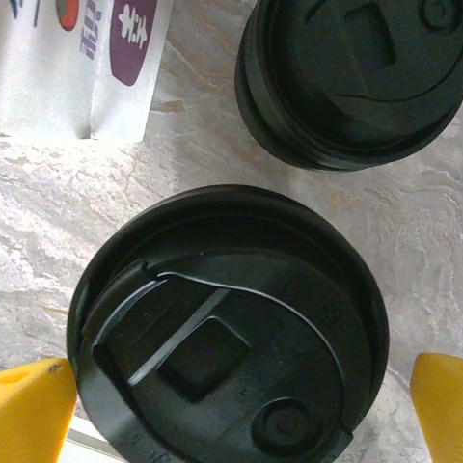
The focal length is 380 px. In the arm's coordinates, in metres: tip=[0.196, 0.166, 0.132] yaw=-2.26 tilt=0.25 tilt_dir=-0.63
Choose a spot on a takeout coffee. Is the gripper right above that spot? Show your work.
Takeout coffee: at (224, 338)
Where the gripper would land: (243, 374)
Gap right in the image ≈ -0.004 m
Gap up in the image ≈ 0.012 m
Image right, in the arm's axes = (cos(yaw), sin(yaw)) = (cos(-2.26), sin(-2.26)) = (-0.636, -0.772)
Image up, in the arm's axes = (-sin(yaw), cos(yaw)) = (0.772, -0.636)
Move = gap right × image right + gap up × image up = -0.004 × (-0.636, -0.772) + 0.012 × (0.772, -0.636) = (0.012, -0.005) m
Target = tip + move = (0.196, 0.166) + (0.012, -0.005) = (0.208, 0.161) m
Length of the move = √(0.012² + (-0.005)²) = 0.013 m
Lined up (within 0.02 m)? 0.013 < 0.02, so yes
